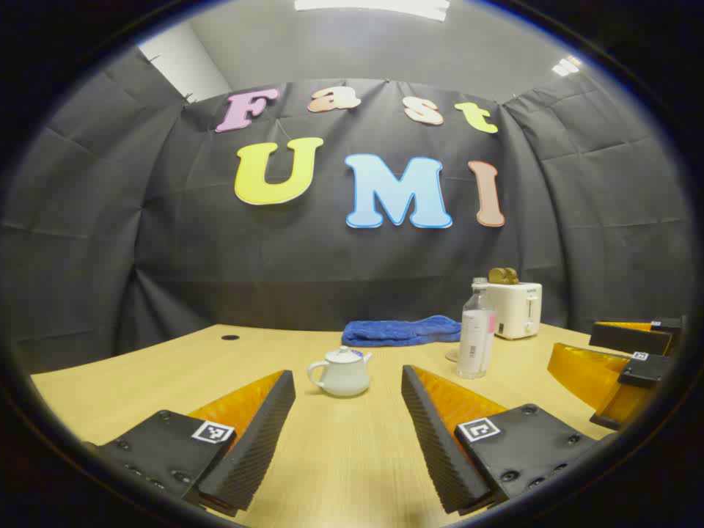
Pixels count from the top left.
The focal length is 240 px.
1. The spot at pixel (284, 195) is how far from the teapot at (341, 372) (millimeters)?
685 millimeters
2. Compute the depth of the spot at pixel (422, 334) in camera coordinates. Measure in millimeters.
611 millimeters
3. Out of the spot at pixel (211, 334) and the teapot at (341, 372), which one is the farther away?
the spot at pixel (211, 334)
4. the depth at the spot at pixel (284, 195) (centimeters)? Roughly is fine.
77 centimeters
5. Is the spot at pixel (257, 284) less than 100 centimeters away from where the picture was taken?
yes
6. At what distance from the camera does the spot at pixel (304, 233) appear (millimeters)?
770 millimeters
